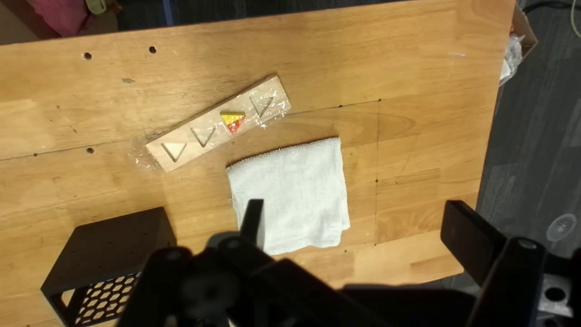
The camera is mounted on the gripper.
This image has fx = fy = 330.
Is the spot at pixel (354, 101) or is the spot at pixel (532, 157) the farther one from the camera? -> the spot at pixel (532, 157)
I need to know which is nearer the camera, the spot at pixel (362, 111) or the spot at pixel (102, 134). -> the spot at pixel (102, 134)
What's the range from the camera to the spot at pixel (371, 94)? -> ~54.3 centimetres
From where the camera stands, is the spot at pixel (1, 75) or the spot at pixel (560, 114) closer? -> the spot at pixel (1, 75)
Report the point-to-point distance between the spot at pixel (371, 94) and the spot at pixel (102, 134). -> ~41.1 centimetres
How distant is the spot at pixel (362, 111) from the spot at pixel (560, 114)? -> ~177.3 centimetres
